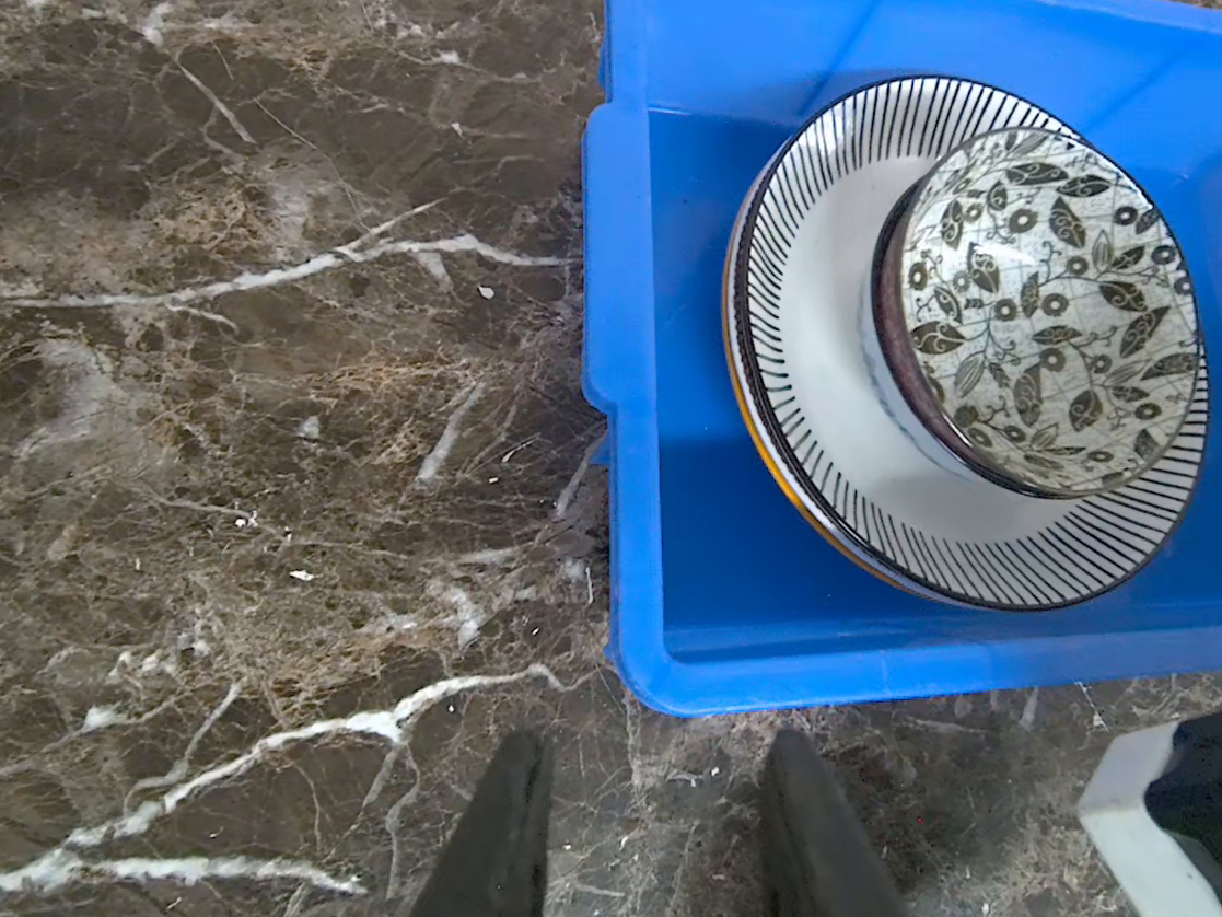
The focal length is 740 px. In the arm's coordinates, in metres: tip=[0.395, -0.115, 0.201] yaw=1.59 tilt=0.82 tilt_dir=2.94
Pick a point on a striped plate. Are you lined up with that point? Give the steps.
Striped plate: at (817, 384)
Spot straight below the gripper: (526, 684)
Offset right in the picture: about 0.104 m
Offset up in the picture: about 0.101 m
Picture right, in the arm's axes = (cos(yaw), sin(yaw)) = (cos(1.59), sin(1.59)) = (-0.019, 1.000)
Picture up, in the arm's axes = (-sin(yaw), cos(yaw)) = (-1.000, -0.019)
Move = offset right * picture right + offset up * picture up = 0.104 * (-0.019, 1.000) + 0.101 * (-1.000, -0.019) = (-0.103, 0.102) m
Target = tip + move = (0.395, -0.115) + (-0.103, 0.102) = (0.292, -0.013) m
Length of the move = sqrt((-0.103)^2 + 0.102^2) = 0.145 m
Lined up (within 0.02 m)? 0.145 >= 0.02, so no
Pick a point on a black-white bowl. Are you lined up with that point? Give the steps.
Black-white bowl: at (1045, 304)
Spot straight below the gripper: (526, 684)
Offset right in the picture: about 0.190 m
Offset up in the picture: about 0.128 m
Picture right, in the arm's axes = (cos(yaw), sin(yaw)) = (cos(1.59), sin(1.59)) = (-0.019, 1.000)
Picture up, in the arm's axes = (-sin(yaw), cos(yaw)) = (-1.000, -0.019)
Move = offset right * picture right + offset up * picture up = 0.190 * (-0.019, 1.000) + 0.128 * (-1.000, -0.019) = (-0.132, 0.188) m
Target = tip + move = (0.395, -0.115) + (-0.132, 0.188) = (0.263, 0.073) m
Length of the move = sqrt((-0.132)^2 + 0.188^2) = 0.230 m
Lined up (within 0.02 m)? 0.230 >= 0.02, so no
